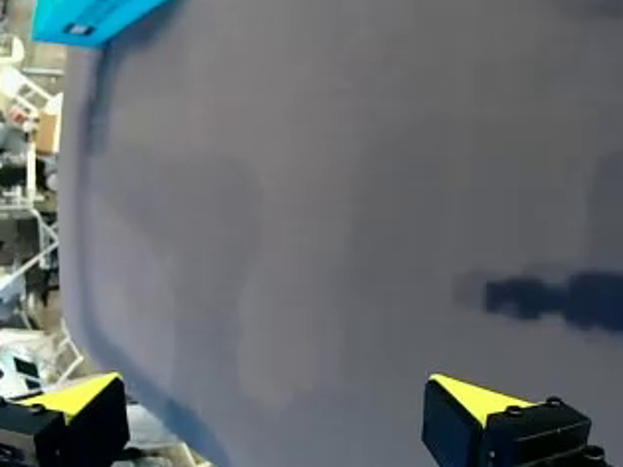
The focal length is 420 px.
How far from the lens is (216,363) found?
0.463m

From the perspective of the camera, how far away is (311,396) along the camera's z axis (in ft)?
1.210

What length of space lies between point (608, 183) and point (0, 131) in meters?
3.795

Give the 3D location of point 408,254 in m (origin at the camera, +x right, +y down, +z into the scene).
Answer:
(0.071, 0.015, 0.299)

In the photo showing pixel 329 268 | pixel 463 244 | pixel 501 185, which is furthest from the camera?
pixel 329 268

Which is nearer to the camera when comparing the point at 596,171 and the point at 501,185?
the point at 596,171

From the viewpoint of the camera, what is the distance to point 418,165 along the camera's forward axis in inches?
11.37

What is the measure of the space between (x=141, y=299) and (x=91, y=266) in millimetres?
223

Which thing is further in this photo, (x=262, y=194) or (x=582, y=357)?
(x=262, y=194)

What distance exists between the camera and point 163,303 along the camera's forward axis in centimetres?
53.7

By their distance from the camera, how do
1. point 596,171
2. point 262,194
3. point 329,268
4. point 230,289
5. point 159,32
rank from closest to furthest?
point 596,171, point 329,268, point 262,194, point 230,289, point 159,32

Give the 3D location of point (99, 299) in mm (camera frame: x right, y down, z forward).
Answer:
(-397, 127, 706)

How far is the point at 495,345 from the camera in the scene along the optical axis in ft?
0.843

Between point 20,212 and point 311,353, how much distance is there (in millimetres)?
2762

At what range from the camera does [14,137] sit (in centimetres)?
279.9

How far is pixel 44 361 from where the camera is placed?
3.193 meters

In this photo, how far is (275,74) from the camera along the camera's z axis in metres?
0.373

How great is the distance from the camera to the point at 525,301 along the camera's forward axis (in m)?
0.243

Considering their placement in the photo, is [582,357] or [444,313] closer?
[582,357]

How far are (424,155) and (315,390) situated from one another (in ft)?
0.750

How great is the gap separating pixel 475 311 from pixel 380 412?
0.121 meters

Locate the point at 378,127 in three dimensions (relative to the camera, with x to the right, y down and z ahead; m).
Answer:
(0.052, -0.080, 0.308)

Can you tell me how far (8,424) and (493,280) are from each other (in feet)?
0.878
